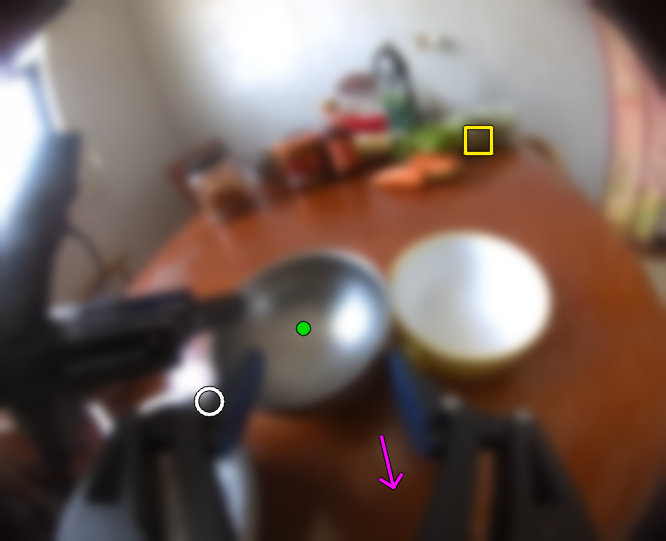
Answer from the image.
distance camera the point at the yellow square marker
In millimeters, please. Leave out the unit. 404
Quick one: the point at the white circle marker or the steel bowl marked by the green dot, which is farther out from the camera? steel bowl marked by the green dot
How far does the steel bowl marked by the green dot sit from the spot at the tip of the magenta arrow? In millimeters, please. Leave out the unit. 123
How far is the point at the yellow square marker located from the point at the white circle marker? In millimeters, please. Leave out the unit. 592
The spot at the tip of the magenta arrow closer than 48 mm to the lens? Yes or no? no
